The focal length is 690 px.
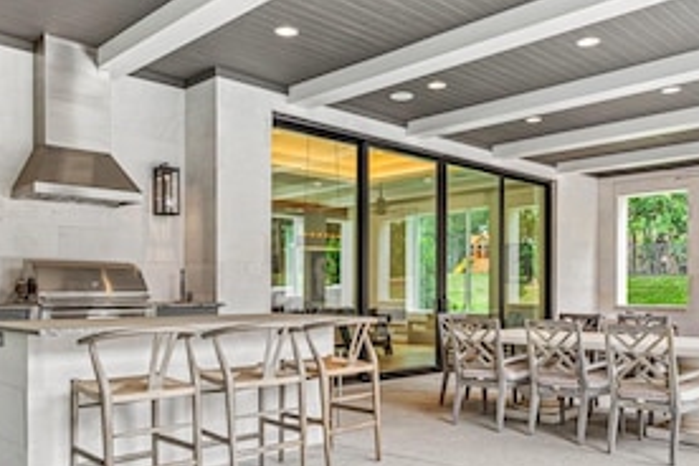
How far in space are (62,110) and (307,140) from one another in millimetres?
2495

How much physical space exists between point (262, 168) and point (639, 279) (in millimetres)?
7121

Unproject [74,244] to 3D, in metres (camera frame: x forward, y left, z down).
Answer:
(6.01, 2.31, 0.12)

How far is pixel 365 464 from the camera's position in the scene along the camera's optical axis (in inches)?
164

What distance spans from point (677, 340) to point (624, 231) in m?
6.74

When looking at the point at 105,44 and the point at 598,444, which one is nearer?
the point at 598,444

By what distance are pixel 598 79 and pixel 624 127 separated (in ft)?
5.43

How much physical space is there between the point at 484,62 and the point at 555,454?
3499mm

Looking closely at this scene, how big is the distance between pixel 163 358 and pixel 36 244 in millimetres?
2735

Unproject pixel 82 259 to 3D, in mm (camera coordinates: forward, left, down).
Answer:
(5983, 2243, 251)

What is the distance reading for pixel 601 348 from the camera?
488 cm

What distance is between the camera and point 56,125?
18.9 ft

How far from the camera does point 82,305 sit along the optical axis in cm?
545

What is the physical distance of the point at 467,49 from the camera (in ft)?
18.0

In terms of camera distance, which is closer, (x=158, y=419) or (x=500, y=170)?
(x=158, y=419)

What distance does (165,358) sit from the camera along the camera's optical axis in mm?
3555

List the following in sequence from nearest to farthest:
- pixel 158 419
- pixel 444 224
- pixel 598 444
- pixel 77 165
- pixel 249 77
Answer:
pixel 158 419, pixel 598 444, pixel 77 165, pixel 249 77, pixel 444 224

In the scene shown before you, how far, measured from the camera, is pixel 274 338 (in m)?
4.53

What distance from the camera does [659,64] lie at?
242 inches

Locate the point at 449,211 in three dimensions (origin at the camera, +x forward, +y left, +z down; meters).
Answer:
(8.97, -1.31, -0.25)

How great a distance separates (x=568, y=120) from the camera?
26.8ft

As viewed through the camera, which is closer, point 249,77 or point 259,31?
point 259,31

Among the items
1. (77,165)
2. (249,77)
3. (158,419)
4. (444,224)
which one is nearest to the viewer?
(158,419)
